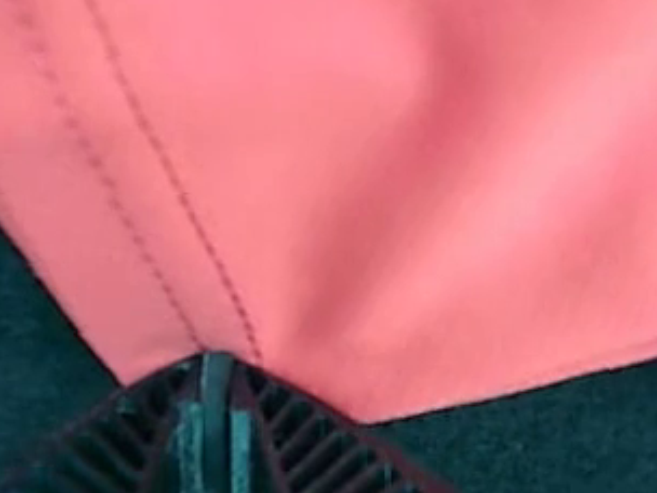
Which object, the spot at [113, 483] or the spot at [545, 120], has more distance to the camera?
the spot at [545, 120]
Work out how far the red shirt near [506, 37] is from the camera's viewpoint.
11.7 centimetres
camera to the spot at [623, 44] distance pls
11.6 centimetres
Can you tell how far the spot at [338, 223] is from the camera?
12.4 centimetres
I want to know how far the spot at [595, 158] is from the camera.
12.3 centimetres
Compute the depth of the spot at [78, 14] in camera coordinates.
10.9 centimetres
So how far away from us is the spot at [275, 234] in this picture?
12.3 centimetres
